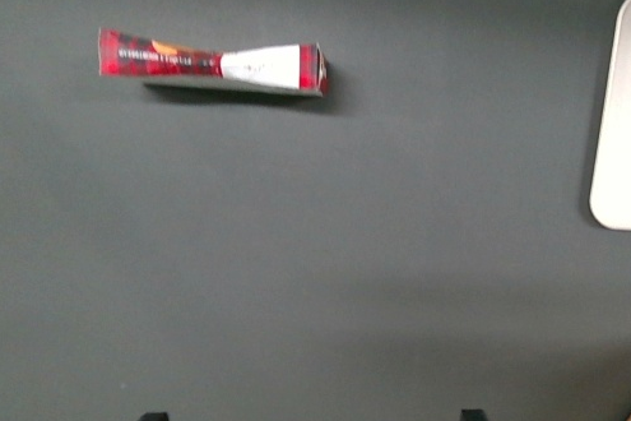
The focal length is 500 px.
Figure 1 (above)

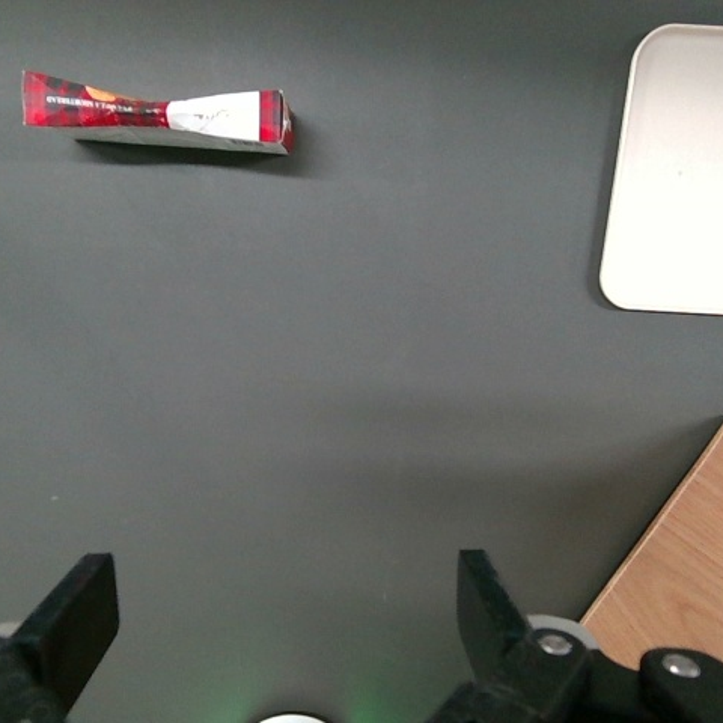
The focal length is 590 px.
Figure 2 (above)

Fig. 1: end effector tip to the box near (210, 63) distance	395 mm
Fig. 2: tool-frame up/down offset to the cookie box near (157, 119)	up: 199 mm
